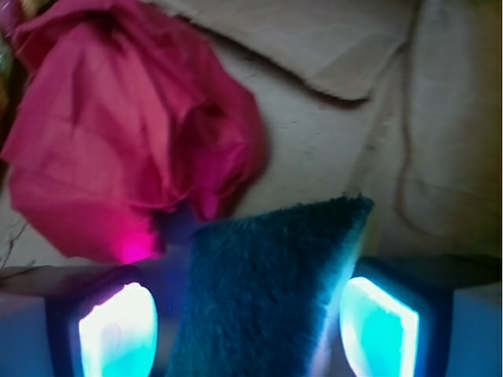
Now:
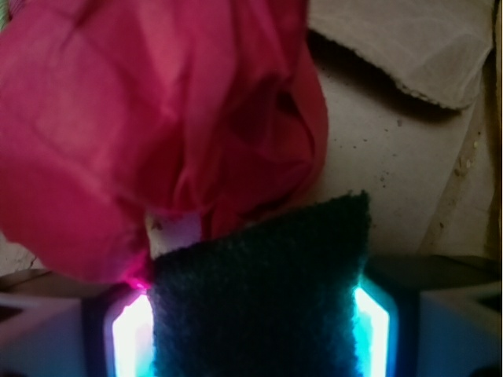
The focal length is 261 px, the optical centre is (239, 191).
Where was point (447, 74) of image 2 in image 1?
[353, 69]
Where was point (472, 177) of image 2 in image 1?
[383, 149]
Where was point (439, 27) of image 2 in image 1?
[347, 31]
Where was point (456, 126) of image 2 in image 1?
[366, 110]
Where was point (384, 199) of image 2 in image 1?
[308, 169]
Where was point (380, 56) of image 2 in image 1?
[293, 60]
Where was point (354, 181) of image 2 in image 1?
[284, 156]
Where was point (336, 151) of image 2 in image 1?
[270, 134]
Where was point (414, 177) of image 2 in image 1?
[332, 152]
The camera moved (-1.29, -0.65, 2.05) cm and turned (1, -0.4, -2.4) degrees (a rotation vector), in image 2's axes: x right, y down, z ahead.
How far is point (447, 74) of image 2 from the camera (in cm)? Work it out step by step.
Match in image 1: (353, 69)
Lens distortion: too large to triangulate
Depth by eye ≈ 5.7 cm
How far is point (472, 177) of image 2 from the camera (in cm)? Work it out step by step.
Match in image 1: (383, 149)
Lens distortion: too large to triangulate
Depth by eye ≈ 6.3 cm
